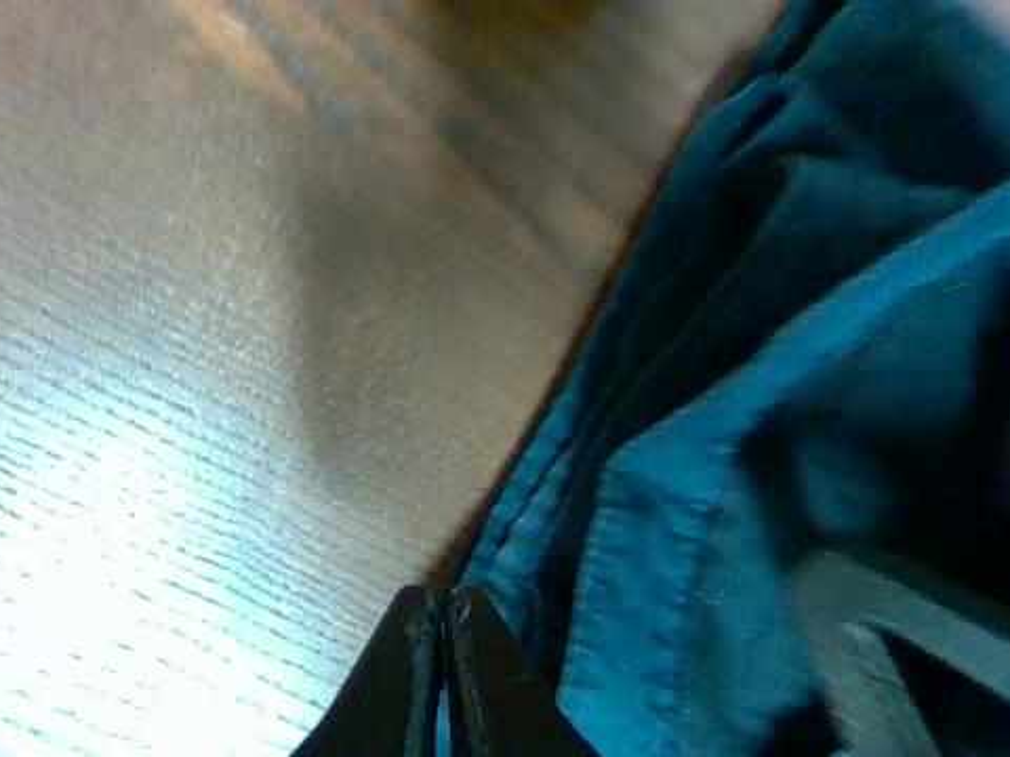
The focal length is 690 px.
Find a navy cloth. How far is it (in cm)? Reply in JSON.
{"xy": [851, 377], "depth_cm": 17.4}
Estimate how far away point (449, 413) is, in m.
0.187
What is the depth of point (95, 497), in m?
0.169
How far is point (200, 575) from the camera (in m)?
0.177
